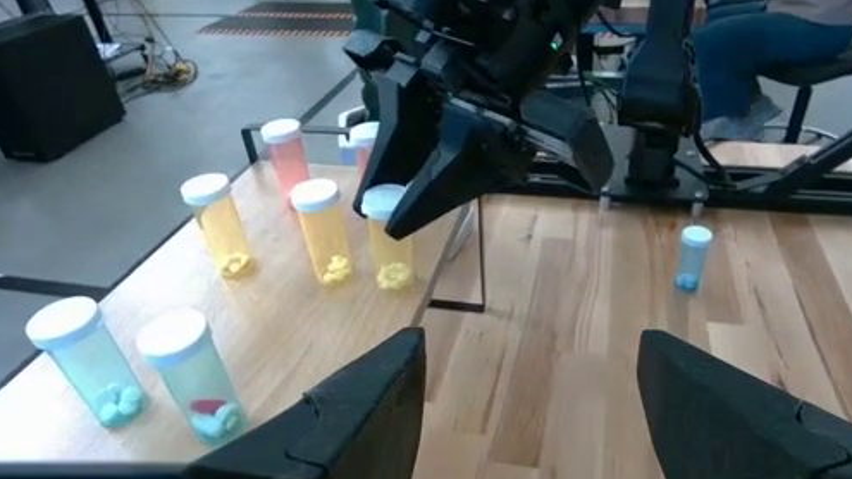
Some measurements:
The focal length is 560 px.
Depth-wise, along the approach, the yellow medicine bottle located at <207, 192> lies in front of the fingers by twenty-two centimetres.
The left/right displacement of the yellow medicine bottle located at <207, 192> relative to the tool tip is eighteen centimetres left.
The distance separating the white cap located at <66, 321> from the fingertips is twenty-three centimetres.
